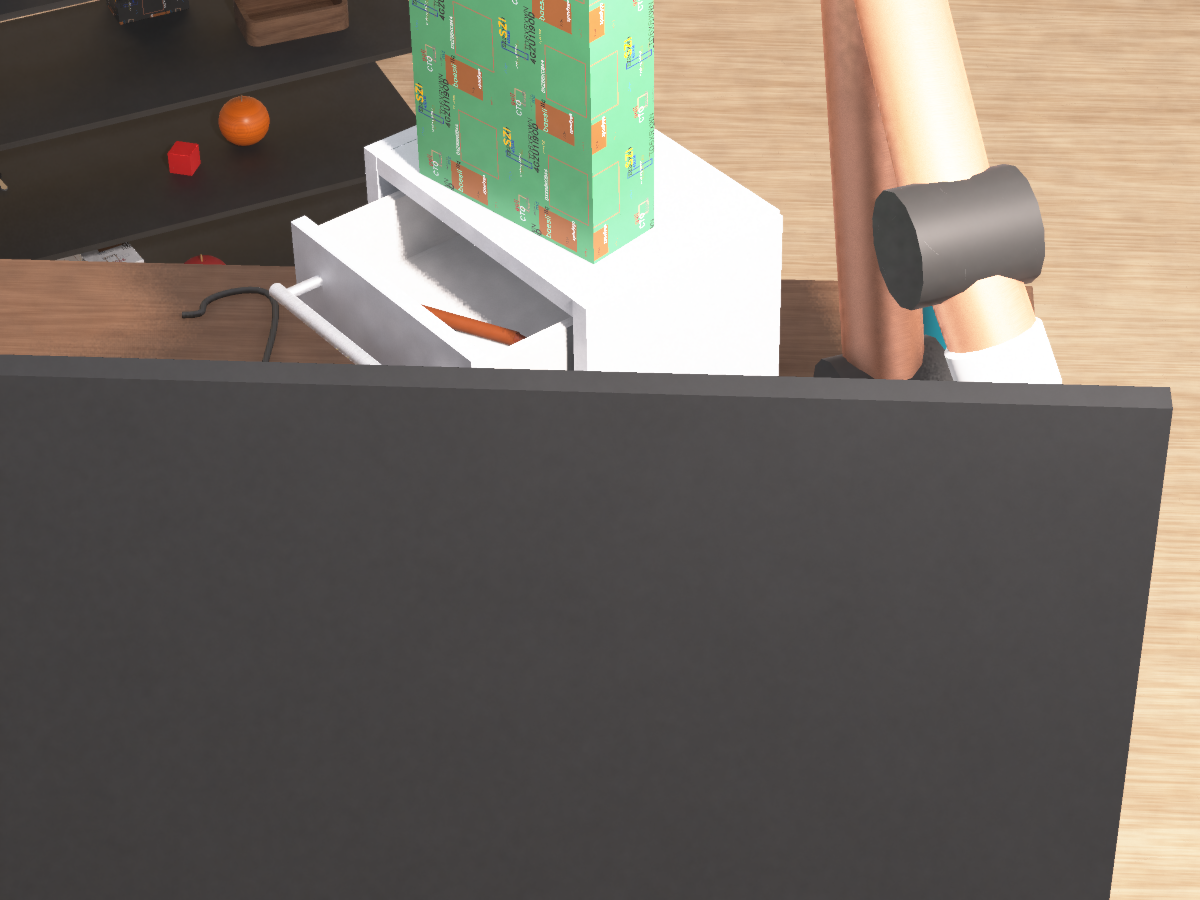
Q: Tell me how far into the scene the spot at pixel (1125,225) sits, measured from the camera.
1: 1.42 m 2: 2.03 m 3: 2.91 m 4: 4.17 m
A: 4
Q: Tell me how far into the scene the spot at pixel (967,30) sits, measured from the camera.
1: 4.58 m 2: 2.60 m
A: 1
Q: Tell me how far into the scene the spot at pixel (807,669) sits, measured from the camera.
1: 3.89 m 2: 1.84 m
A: 2
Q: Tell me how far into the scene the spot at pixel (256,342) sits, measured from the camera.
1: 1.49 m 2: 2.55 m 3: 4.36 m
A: 2
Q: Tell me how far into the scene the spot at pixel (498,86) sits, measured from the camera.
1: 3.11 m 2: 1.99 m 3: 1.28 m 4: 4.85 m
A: 2
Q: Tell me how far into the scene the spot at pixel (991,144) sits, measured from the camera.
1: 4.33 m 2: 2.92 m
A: 1
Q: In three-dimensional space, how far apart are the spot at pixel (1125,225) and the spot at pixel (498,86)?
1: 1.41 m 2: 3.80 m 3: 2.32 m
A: 3
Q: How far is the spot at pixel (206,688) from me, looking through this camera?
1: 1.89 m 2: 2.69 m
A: 1
